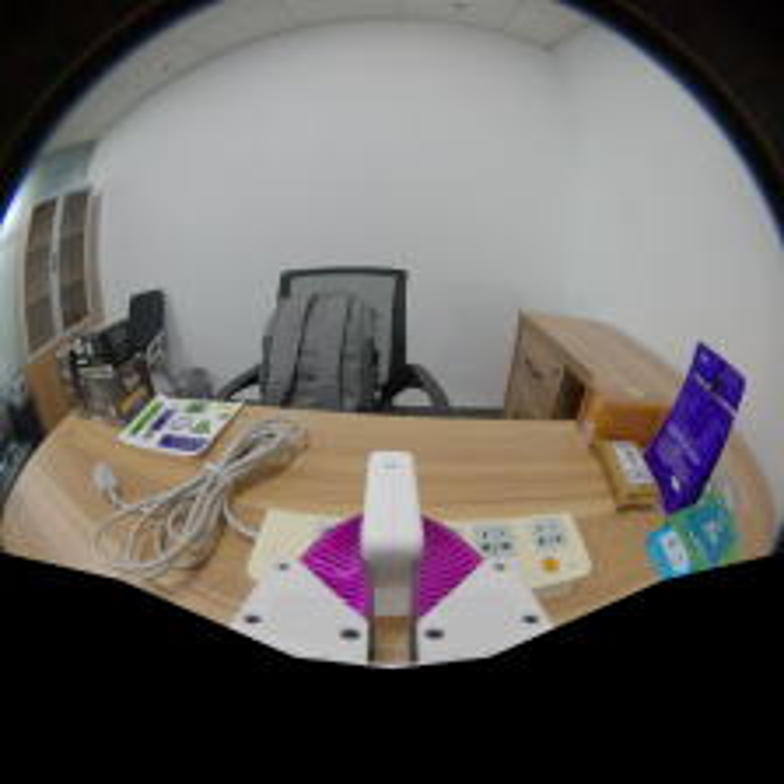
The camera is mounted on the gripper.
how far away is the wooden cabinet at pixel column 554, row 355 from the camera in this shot 77.9 centimetres.
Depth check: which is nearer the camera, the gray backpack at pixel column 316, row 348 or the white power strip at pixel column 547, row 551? Closer: the white power strip
